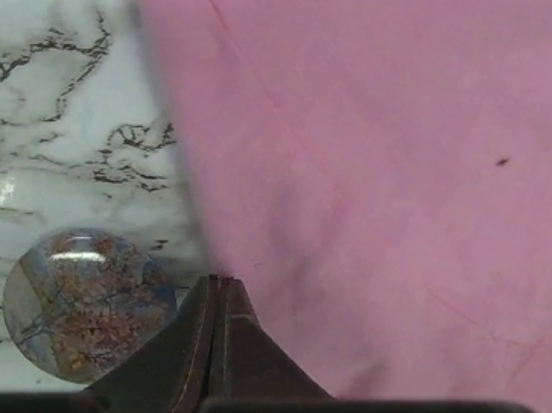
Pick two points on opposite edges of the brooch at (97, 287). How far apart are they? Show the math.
True span ≈ 4.1 cm
Opposite edges: (22, 351), (143, 249)
Span in the image = √((143 - 22)² + (351 - 249)²) = 158 px
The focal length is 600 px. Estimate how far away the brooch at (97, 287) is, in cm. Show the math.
Distance from the camera = focal length × true span / span in the image = 600 × 4.1 / 158 = 15.6 cm
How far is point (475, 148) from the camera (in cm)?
15.7
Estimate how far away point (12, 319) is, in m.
0.151
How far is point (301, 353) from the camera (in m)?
0.163
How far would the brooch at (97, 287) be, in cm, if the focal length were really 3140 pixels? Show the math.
Distance from the camera = focal length × true span / span in the image = 3140 × 4.1 / 158 = 81.5 cm
